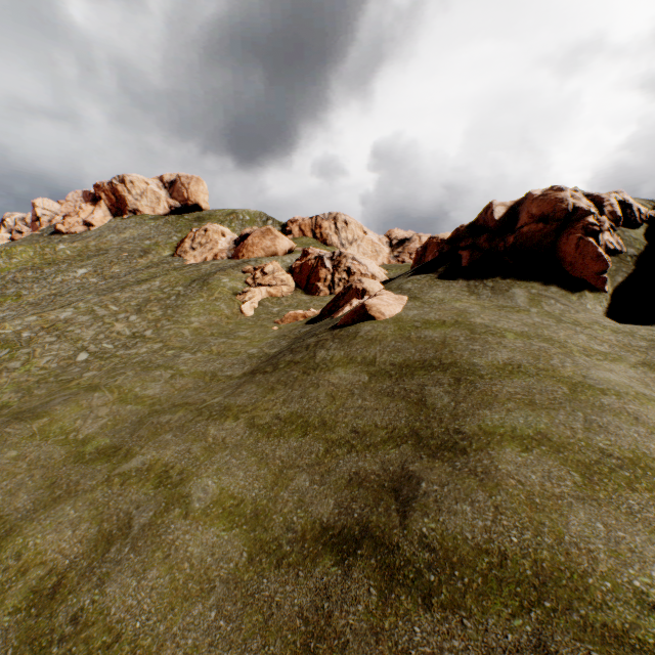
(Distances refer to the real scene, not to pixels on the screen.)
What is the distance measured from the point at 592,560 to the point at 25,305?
2010 inches

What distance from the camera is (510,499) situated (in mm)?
6277

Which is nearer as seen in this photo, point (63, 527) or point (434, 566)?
point (434, 566)

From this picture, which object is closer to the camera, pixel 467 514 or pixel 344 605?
pixel 344 605

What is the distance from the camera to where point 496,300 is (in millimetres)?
16828

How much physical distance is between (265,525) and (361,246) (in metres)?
65.1

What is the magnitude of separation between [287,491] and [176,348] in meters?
18.4

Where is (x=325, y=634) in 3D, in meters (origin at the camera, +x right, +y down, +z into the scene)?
(-0.02, 4.95, 5.29)

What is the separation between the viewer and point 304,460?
9.52m

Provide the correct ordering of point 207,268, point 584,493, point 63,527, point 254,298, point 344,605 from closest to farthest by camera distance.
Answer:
point 344,605 < point 584,493 < point 63,527 < point 254,298 < point 207,268

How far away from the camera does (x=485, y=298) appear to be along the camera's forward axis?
17109mm

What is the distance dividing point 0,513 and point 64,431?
4.33 m

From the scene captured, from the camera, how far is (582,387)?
9141mm

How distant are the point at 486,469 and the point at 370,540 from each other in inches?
113

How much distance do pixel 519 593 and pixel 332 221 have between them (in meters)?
70.3

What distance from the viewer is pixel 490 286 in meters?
17.8

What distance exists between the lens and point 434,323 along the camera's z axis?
14594mm

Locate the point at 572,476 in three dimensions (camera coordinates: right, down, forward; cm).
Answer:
(494, 300, 661)

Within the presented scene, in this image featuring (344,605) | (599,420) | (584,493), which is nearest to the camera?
(344,605)

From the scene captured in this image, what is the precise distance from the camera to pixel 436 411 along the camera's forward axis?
9641 mm

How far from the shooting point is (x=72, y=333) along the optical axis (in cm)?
2700

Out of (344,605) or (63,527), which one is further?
(63,527)

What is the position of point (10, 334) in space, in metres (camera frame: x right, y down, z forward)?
(-25.52, 0.54, 26.39)
